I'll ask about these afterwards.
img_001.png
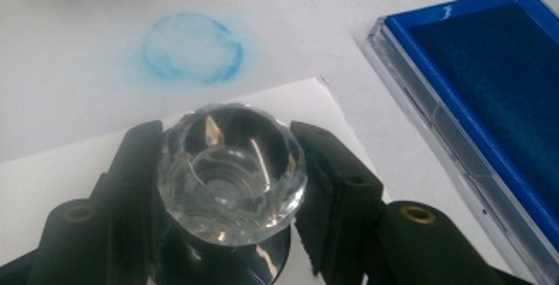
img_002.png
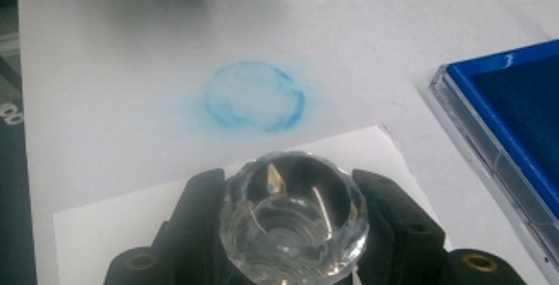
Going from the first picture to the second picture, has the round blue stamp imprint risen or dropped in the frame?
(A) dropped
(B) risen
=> A
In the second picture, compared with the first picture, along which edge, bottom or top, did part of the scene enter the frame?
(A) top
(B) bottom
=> A
